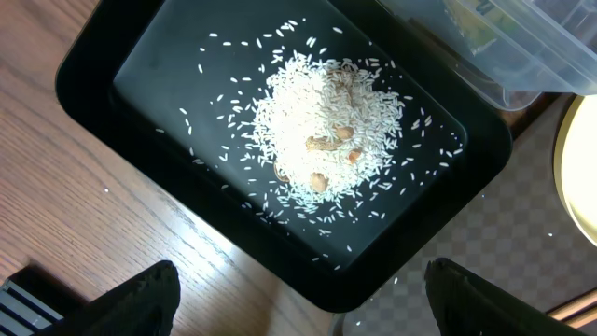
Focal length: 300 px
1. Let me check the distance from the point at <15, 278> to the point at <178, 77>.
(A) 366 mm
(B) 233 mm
B
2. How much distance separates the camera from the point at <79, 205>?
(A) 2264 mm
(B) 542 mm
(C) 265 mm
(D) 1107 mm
C
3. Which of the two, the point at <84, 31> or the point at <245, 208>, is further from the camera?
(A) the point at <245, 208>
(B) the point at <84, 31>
A
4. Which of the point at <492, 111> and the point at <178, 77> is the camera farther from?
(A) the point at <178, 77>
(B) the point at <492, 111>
A
